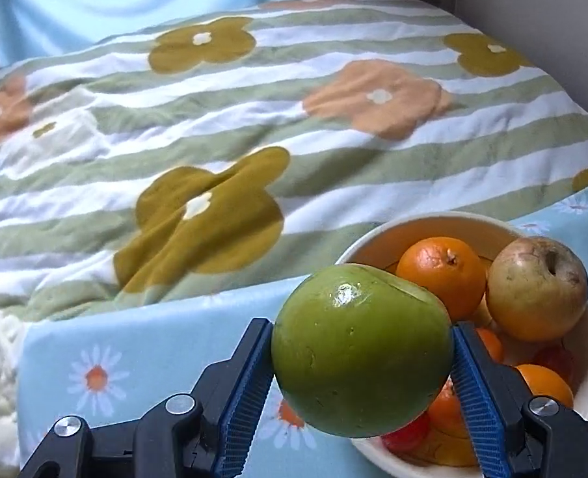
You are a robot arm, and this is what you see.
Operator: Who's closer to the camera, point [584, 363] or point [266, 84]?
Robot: Point [584, 363].
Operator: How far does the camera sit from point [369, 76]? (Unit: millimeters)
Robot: I'd say 759 mm.
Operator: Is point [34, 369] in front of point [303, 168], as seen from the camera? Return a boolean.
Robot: true
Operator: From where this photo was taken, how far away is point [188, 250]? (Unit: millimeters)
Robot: 518 mm or so.
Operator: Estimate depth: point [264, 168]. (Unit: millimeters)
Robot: Approximately 586 mm.
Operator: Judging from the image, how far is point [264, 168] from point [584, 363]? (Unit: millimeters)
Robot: They're about 485 mm apart.
